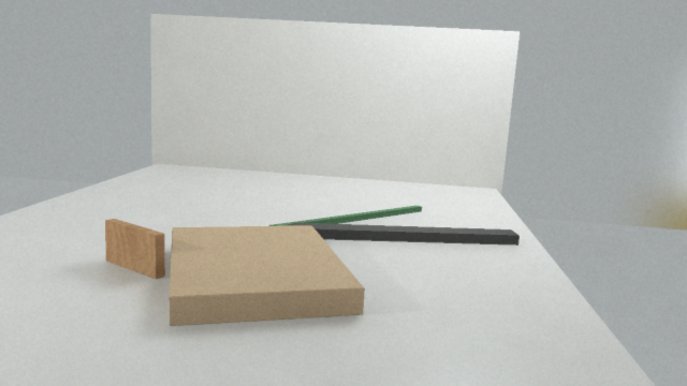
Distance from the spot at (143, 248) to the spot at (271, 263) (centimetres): 13
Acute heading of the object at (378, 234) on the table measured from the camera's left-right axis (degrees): 5
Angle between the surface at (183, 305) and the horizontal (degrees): 90
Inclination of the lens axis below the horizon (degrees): 11
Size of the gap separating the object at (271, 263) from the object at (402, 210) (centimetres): 6
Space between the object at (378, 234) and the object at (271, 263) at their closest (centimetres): 3
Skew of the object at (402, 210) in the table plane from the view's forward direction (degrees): 50
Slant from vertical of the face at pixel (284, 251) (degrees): 90
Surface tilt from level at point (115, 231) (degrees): 90
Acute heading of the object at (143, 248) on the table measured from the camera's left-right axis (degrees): 35
